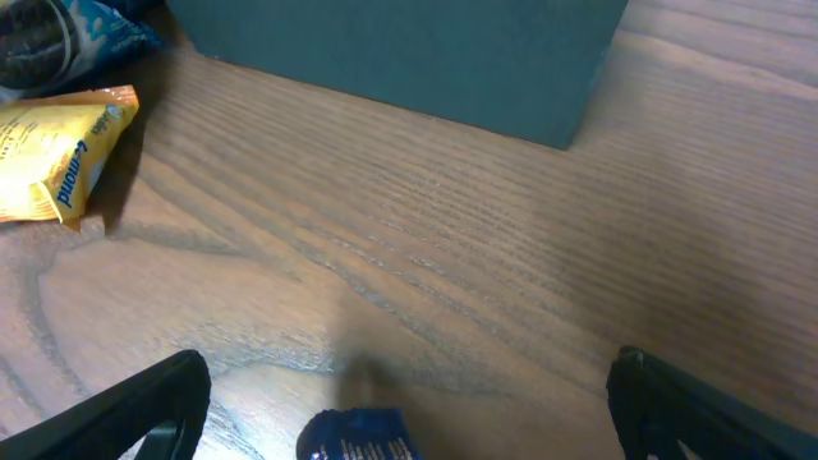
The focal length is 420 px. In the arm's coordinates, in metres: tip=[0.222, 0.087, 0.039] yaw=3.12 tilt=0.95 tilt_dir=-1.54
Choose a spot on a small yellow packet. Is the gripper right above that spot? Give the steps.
Small yellow packet: at (60, 129)
Going straight down, the gripper lands at: (415, 407)
Error right in the picture ≈ -0.150 m
Error up in the picture ≈ 0.106 m
Picture right, in the arm's axes = (cos(yaw), sin(yaw)) = (cos(3.12), sin(3.12)) = (-1.000, 0.022)
Picture up, in the arm's axes = (-sin(yaw), cos(yaw)) = (-0.022, -1.000)
Move = error right · picture right + error up · picture up = -0.150 · (-1.000, 0.022) + 0.106 · (-0.022, -1.000) = (0.148, -0.109) m
Goal = tip + move = (0.222, 0.087) + (0.148, -0.109) = (0.370, -0.022) m
Length of the move = √(0.148² + (-0.109)²) = 0.184 m
Lined up (within 0.02 m)? 0.184 ≥ 0.02, so no
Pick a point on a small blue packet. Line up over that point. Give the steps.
Small blue packet: at (359, 433)
Going straight down, the gripper lands at: (415, 407)
Error right in the picture ≈ -0.015 m
Error up in the picture ≈ -0.009 m
Picture right, in the arm's axes = (cos(yaw), sin(yaw)) = (cos(3.12), sin(3.12)) = (-1.000, 0.022)
Picture up, in the arm's axes = (-sin(yaw), cos(yaw)) = (-0.022, -1.000)
Move = error right · picture right + error up · picture up = -0.015 · (-1.000, 0.022) + (-0.009) · (-0.022, -1.000) = (0.015, 0.009) m
Goal = tip + move = (0.222, 0.087) + (0.015, 0.009) = (0.237, 0.096) m
Length of the move = √(0.015² + 0.009²) = 0.017 m
Lined up before moving (within 0.02 m)? 0.017 < 0.02, so yes
